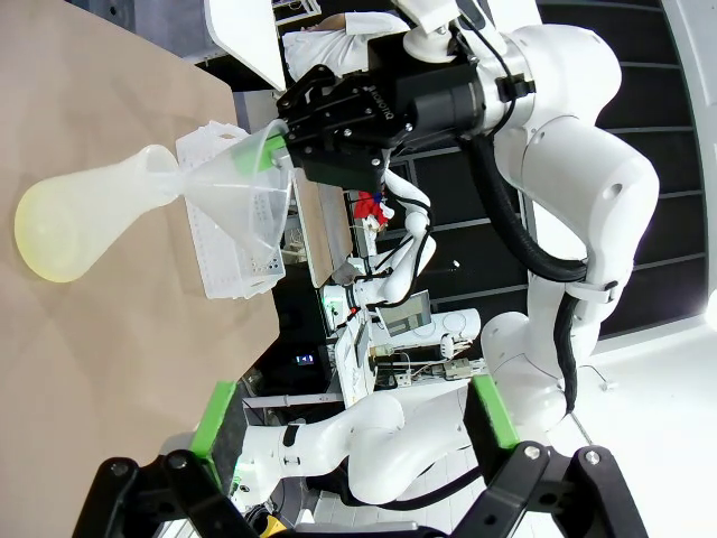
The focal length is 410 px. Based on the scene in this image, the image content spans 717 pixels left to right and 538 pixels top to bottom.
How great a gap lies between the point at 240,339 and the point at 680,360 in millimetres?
4874

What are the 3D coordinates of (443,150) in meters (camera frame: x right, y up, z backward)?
(1.003, 1.480, -4.485)

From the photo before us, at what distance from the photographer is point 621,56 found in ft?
11.46

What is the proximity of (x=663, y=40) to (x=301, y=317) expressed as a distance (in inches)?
207.16

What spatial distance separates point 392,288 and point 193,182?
1555 millimetres

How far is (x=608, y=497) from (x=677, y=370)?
192.20 inches

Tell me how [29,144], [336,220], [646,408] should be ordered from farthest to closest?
[646,408] → [336,220] → [29,144]

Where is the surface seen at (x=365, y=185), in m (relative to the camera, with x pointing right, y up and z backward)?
(0.006, 0.064, -0.276)

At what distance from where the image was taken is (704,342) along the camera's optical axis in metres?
3.60

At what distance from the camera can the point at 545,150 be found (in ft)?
0.99

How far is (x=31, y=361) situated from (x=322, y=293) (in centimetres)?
160.7

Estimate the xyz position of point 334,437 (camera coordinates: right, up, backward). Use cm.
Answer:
(-4.5, -31.7, -76.0)

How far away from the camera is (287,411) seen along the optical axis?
2.52m

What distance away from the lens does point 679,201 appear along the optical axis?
3768 mm

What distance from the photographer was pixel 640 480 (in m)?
2.29

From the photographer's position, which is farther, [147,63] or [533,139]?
[147,63]

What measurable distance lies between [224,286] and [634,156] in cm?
57.5

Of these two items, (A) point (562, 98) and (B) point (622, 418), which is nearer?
(A) point (562, 98)

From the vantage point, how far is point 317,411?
7.891ft

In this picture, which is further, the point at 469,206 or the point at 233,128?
the point at 469,206

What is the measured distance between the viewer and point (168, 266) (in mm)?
536

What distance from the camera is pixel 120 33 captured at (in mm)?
435

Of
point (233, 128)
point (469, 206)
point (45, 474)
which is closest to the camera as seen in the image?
point (45, 474)
